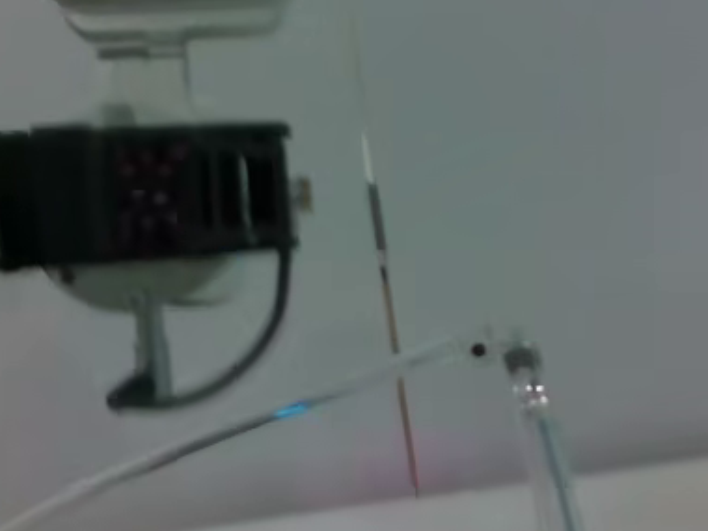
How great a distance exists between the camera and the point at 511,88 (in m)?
0.70

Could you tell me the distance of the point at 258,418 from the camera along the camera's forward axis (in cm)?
74.1

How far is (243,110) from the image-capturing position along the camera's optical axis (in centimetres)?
68.3

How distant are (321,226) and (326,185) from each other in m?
0.03

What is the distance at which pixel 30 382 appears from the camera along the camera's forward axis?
0.73 meters

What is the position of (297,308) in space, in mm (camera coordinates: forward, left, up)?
(722, 36, -28)

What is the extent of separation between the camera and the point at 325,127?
2.285ft

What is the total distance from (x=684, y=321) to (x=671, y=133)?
4.92 inches

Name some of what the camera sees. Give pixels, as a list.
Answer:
- glasses [518,388]

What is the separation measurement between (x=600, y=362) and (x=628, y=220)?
0.10 meters

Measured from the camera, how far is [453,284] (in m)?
0.73

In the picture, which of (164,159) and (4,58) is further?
(4,58)

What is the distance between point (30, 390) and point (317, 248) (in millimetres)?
211

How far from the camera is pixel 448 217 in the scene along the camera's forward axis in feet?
2.35

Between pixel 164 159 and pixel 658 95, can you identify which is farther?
pixel 658 95

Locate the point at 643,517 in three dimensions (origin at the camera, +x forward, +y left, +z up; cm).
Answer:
(69.0, -17.2, -14.9)

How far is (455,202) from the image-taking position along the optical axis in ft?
2.35
